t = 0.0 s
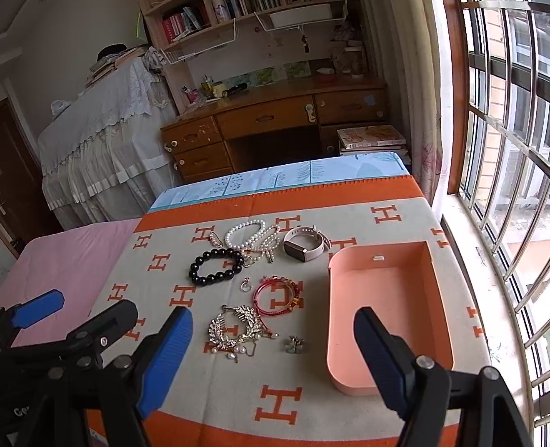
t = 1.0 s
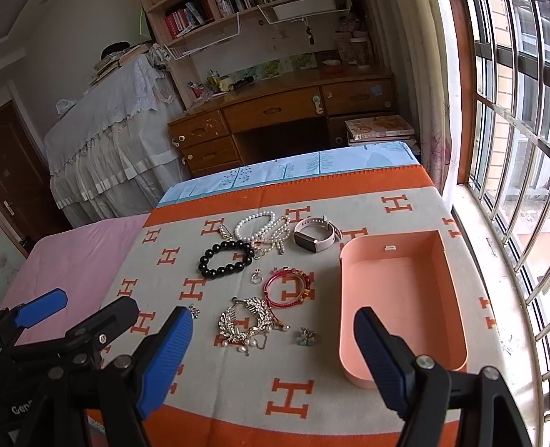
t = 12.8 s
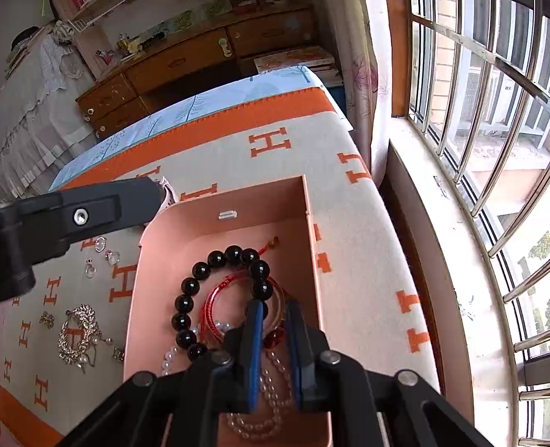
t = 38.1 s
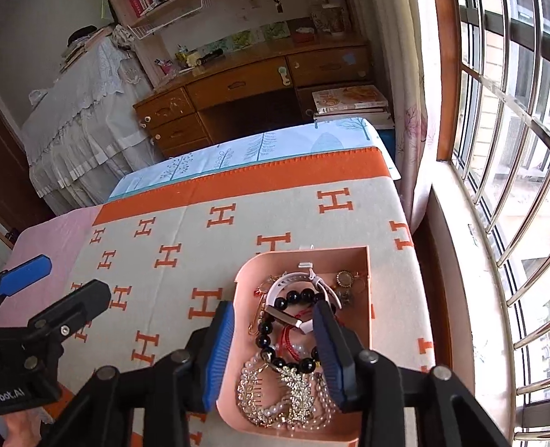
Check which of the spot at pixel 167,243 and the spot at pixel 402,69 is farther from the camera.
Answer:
Between the spot at pixel 167,243 and the spot at pixel 402,69, the object deeper in the scene is the spot at pixel 402,69.
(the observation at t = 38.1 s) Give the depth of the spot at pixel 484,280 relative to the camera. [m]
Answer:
Looking through the camera, the spot at pixel 484,280 is about 0.509m away.
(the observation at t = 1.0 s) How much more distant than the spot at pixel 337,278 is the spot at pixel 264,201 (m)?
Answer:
The spot at pixel 264,201 is more remote from the camera than the spot at pixel 337,278 by 0.186m.
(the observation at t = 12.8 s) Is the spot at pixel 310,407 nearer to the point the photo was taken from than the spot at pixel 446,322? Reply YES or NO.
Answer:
YES.
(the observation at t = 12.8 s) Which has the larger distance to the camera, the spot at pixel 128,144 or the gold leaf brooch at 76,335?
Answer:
When the spot at pixel 128,144 and the gold leaf brooch at 76,335 are compared by camera distance, the farther is the spot at pixel 128,144.
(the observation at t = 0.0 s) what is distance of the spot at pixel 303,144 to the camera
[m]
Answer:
Judging by eye, the spot at pixel 303,144 is 1.455m from the camera.
